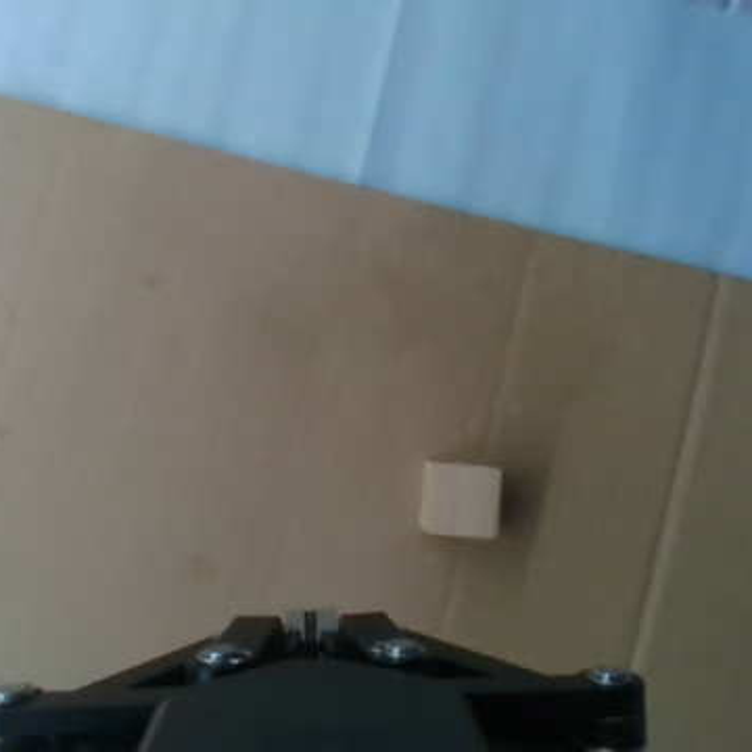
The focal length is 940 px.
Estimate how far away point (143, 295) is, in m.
0.43
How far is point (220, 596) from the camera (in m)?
0.42
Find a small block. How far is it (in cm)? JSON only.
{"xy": [462, 487], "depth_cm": 40.1}
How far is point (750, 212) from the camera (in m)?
0.44
